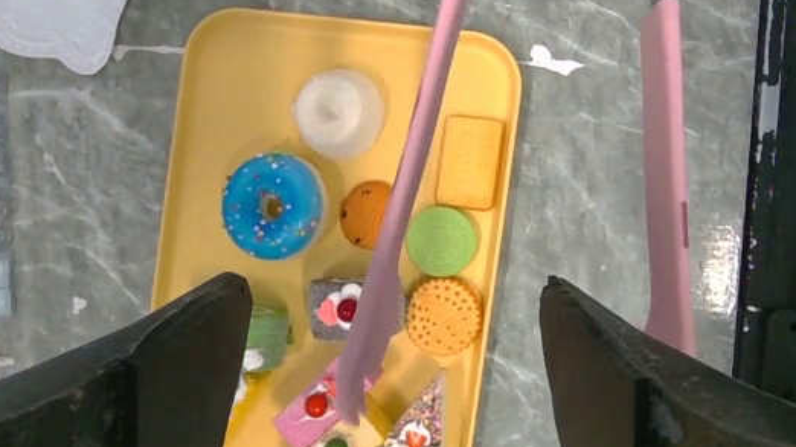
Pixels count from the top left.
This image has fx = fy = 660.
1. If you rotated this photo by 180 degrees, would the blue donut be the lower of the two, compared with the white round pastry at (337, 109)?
No.
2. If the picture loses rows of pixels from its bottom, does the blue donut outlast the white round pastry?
No.
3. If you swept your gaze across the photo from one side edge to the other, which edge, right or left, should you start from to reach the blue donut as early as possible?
Left.
